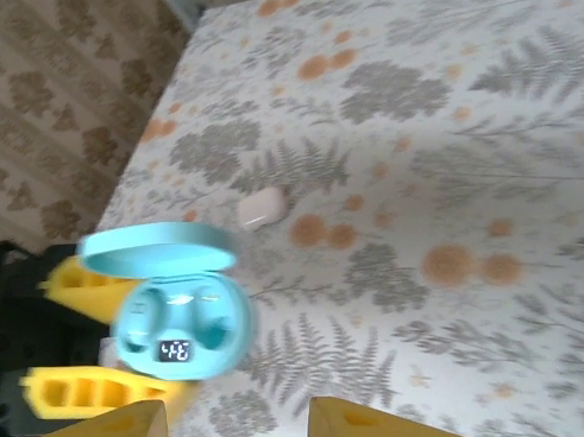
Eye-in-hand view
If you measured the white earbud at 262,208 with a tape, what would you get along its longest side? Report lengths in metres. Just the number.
0.06
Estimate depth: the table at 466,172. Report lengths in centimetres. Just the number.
43
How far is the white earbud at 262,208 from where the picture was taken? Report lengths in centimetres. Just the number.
52
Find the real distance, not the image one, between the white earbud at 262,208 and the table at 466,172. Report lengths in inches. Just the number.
8
